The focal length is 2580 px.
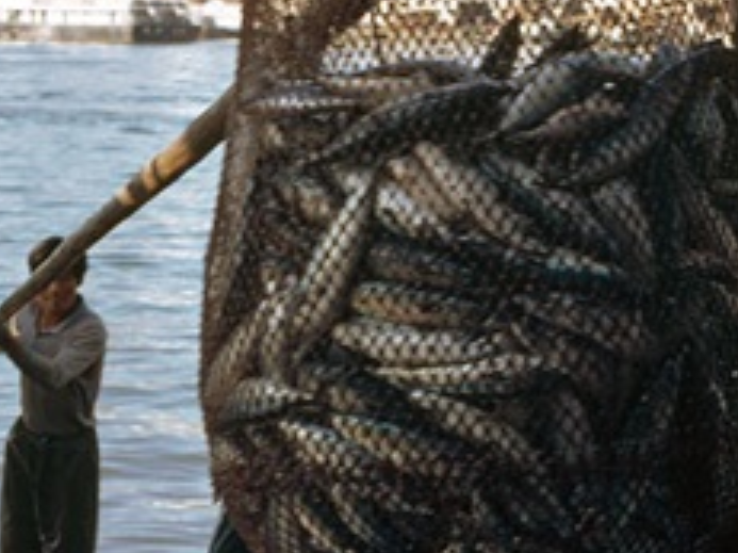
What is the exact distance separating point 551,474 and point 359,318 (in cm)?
37

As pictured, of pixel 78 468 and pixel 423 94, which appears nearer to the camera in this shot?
pixel 423 94

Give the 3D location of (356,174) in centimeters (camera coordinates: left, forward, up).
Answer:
(2, 393, 16)

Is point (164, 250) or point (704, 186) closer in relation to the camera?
point (704, 186)

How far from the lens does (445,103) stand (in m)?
3.89

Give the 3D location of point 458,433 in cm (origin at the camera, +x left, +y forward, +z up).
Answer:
(-13, 389, -23)

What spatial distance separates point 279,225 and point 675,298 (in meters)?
0.62

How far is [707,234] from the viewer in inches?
159

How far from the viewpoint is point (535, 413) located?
3894mm

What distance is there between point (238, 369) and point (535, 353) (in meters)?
0.51

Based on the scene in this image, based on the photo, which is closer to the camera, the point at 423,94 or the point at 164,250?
the point at 423,94

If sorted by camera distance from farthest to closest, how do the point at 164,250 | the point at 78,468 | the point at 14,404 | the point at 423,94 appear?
the point at 164,250, the point at 14,404, the point at 78,468, the point at 423,94

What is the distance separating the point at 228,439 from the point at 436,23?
0.74 meters

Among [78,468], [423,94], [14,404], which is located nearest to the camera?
[423,94]

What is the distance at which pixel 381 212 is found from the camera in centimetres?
389

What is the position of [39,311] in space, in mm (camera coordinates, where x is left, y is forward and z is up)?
(1183, 9228, -127)

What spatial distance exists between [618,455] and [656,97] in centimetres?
55

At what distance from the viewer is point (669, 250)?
13.0 ft

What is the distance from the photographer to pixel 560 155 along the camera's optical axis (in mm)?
3894

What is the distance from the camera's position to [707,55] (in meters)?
4.09

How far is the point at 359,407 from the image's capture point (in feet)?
12.9

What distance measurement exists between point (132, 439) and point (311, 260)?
17977 mm

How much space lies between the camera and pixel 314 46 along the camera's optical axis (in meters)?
4.16
